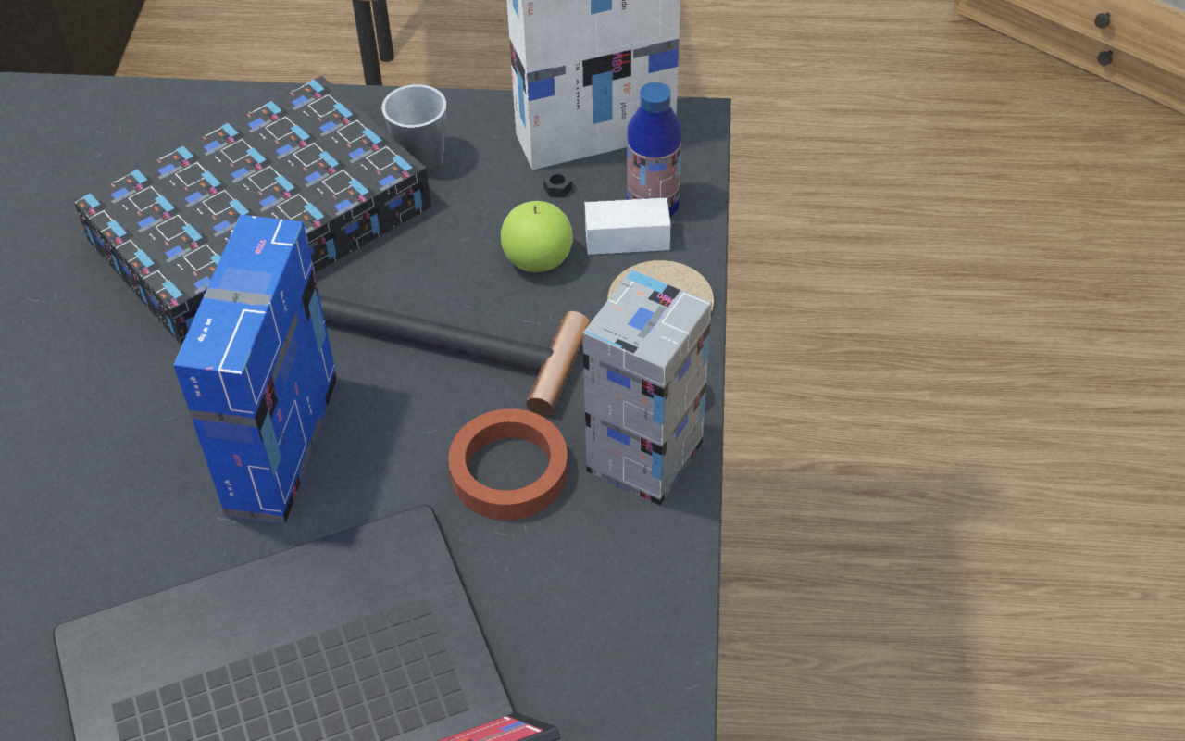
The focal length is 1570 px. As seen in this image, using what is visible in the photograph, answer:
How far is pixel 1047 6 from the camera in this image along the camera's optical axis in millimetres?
2860

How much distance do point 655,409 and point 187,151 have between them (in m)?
0.619

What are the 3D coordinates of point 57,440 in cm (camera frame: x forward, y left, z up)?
(144.2, 49.0, -6.4)

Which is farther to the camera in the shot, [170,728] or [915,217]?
[915,217]

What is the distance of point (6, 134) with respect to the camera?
170.9 cm

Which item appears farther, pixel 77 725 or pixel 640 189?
pixel 640 189

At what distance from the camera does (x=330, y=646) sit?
128.6cm

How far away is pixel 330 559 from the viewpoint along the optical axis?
1.341 metres

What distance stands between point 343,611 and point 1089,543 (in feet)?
4.544

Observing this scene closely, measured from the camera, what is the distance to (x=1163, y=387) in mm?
2509

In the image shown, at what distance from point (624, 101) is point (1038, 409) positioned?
1.136 meters

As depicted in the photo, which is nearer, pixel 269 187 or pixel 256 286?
pixel 256 286

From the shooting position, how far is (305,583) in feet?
4.352

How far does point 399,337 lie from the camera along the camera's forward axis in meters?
1.500

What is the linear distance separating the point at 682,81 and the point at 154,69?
3.352 feet

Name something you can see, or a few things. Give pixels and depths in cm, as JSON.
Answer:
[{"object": "hammer", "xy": [476, 344], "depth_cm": 147.8}, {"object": "box", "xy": [255, 174], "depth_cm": 158.2}]

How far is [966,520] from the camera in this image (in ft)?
7.718

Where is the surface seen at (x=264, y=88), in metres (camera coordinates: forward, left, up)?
(1.752, 0.365, 0.314)
